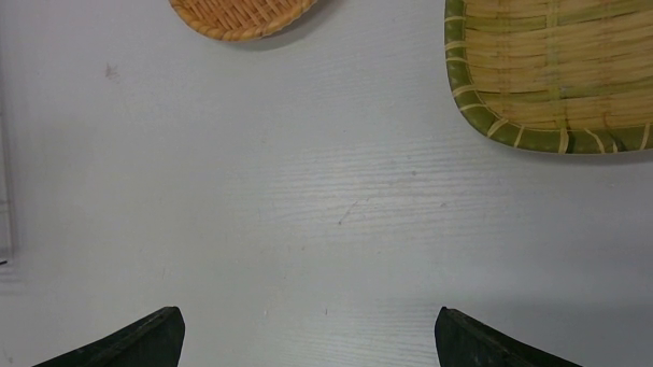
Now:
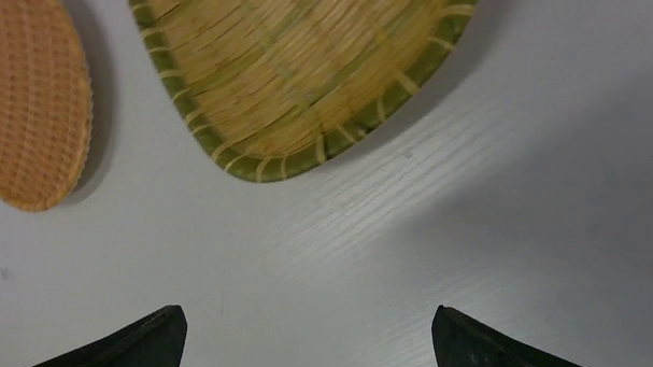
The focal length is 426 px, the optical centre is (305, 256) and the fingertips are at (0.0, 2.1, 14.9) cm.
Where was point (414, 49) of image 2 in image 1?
out of view
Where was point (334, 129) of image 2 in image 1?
[581, 130]
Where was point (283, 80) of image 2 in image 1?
[546, 62]
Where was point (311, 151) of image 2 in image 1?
[554, 137]
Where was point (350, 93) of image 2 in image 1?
[608, 108]
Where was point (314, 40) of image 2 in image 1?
[598, 45]
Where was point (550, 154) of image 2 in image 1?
out of view
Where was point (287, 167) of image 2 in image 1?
[523, 138]
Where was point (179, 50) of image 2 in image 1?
out of view
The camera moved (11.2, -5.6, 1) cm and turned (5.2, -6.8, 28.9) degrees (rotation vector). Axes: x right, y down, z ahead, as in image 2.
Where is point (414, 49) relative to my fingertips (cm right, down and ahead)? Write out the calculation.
In image 1: out of view, so can't triangulate
Estimated depth ≈ 18.3 cm
Right of the camera = (x − centre x) × depth / focal length = (414 − 305) × 18.3 / 426 = 4.7 cm
Down from the camera = (y − centre y) × depth / focal length = (49 − 256) × 18.3 / 426 = -8.9 cm
From the fingertips = (right, down, depth) − fingertips = (4.7, -8.9, 18.3) − (0.0, 2.1, 14.9) = (4.7, -11.0, 3.4) cm
Between the fingers? no
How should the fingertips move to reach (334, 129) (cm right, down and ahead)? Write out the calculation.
In image 1: (581, 130)
Lens distortion: small
With the camera's turn undone = (581, 130) rotated by (-5.2, 6.8, -28.9) degrees = (551, 28)
Shift in x = 551 − 334 = 217 px
Pixels from centre = 551 − 305 = 246 px
Depth = (focal length × move right − pixels from centre × move ahead) / shift = (426 × 11.2 − 246 × 1) / 217 = (4771.2 − 246) / 217 = 4525.2 / 217 = 20.9 cm
Right of the camera = (x − centre x) × depth / focal length = (334 − 305) × 20.9 / 426 = 1.4 cm
Down from the camera = (y − centre y) × depth / focal length = (129 − 256) × 20.9 / 426 = -6.2 cm
From the fingertips = (right, down, depth) − fingertips = (1.4, -6.2, 20.9) − (0.0, 2.1, 14.9) = (1.4, -8.3, 6.0) cm
Between the fingers? no
